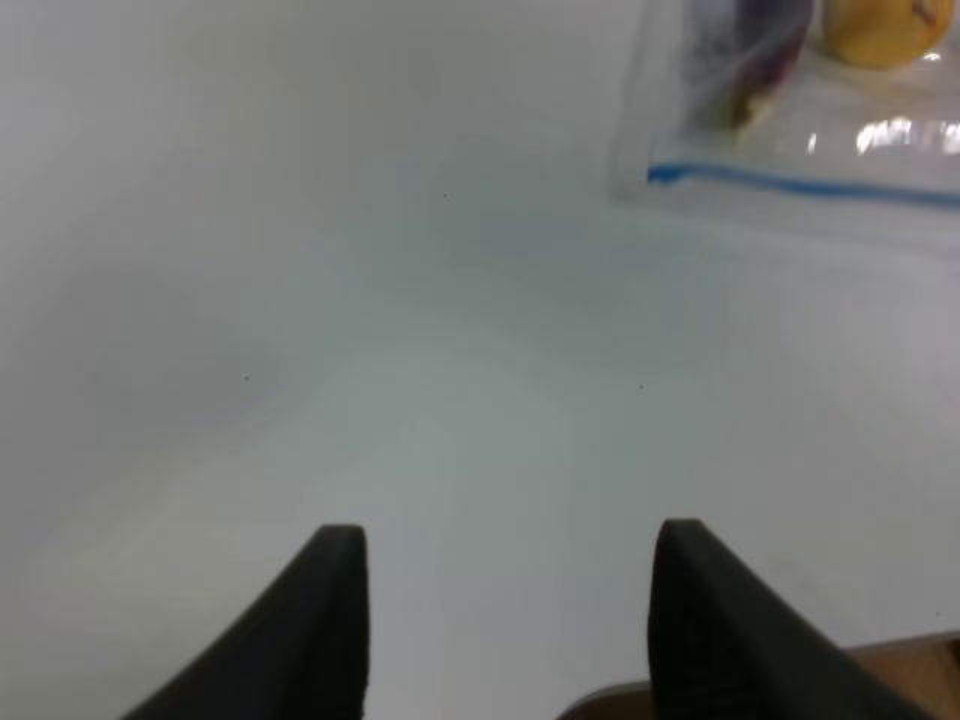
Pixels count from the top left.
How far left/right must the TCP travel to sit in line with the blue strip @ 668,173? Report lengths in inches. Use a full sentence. With respect to the gripper tips, the lateral displacement of the blue strip @ 668,173 is 3.6 in right.
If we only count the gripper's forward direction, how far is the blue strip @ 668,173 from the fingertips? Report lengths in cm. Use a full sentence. Only counting the approach direction, the blue strip @ 668,173 is forward of the fingertip plane by 36.3 cm.
